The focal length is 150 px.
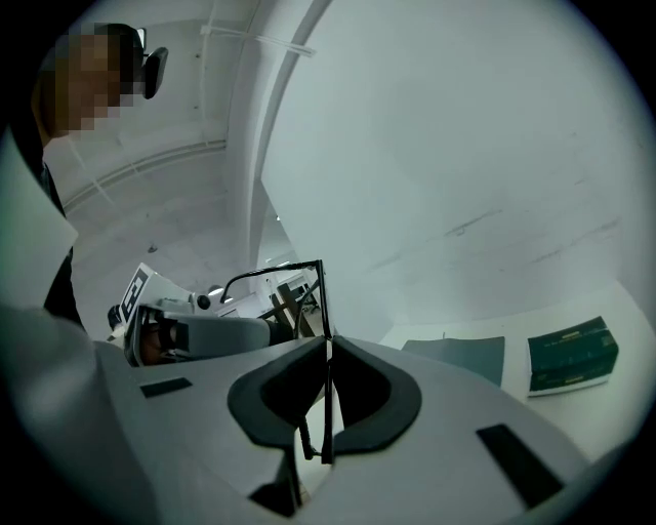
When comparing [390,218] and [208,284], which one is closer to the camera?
[390,218]

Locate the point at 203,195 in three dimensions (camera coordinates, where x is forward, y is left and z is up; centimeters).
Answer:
(255.5, 263.9, 137.5)

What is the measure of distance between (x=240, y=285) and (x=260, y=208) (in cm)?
383.2

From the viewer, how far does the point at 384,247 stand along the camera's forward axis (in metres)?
0.570

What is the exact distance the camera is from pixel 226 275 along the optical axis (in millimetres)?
5003

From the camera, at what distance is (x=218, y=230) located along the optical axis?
11.975 ft

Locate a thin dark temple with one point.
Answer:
[326, 401]

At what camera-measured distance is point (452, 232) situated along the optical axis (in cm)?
36.4

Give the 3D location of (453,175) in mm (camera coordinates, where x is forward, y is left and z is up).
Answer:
(309, -324, 223)

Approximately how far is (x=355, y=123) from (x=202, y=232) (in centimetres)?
449.9

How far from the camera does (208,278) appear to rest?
4.783 meters

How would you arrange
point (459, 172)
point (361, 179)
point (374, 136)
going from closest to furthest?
point (459, 172), point (374, 136), point (361, 179)

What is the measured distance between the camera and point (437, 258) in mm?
425

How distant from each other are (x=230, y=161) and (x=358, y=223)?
2524 mm

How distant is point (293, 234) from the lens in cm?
115.0

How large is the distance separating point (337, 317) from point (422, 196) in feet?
3.101

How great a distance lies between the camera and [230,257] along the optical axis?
470.3 centimetres

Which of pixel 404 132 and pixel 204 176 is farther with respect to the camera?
pixel 204 176
